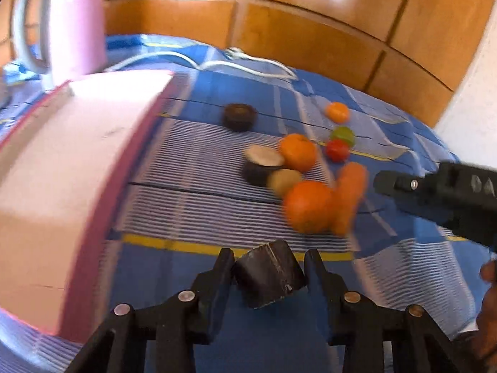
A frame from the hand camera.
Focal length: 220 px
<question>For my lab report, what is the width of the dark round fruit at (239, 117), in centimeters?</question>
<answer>About 3.7 centimeters.</answer>
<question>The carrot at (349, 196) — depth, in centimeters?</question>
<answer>About 17.9 centimeters.</answer>
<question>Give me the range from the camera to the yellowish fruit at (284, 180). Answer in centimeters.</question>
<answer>About 16.7 centimeters.</answer>
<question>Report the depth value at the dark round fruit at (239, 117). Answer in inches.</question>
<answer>About 8.7 inches.</answer>
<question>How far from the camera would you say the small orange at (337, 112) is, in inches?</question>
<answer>About 12.2 inches.</answer>
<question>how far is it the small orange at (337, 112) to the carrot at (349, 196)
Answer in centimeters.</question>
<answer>About 18.9 centimeters.</answer>
